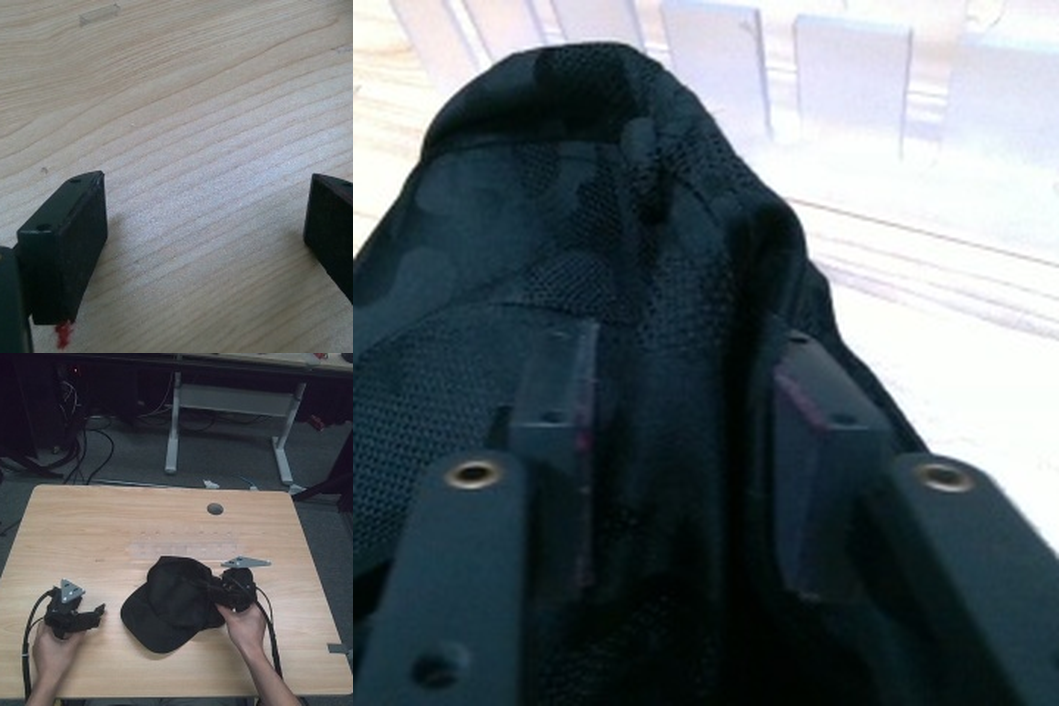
Estimate how far from the lens the tape strips at (x=881, y=74) is. Tell me briefly. Answer: Depth: 6.5 in.
Quick sanity check: the spot at (x=1013, y=145) more than 3 in out from the camera? Answer: Yes
Tell me the distance from the viewpoint to the spot at (x=972, y=351). Tell me briefly. Answer: Roughly 7.3 in from the viewpoint.
Find the depth of the spot at (x=930, y=421). Tell me briefly. Answer: About 6.9 in from the camera.
What is the Euclidean distance between the spot at (x=377, y=210) and the spot at (x=954, y=398)? Tell me briefly. Answer: About 8.5 in apart.
Say the depth of the spot at (x=357, y=134). Tell me briefly. Answer: Looks like 10.4 in.
Which one is less deep in the scene, the spot at (x=954, y=398) or the spot at (x=377, y=210)? Tell me briefly. Answer: Closer: the spot at (x=954, y=398)
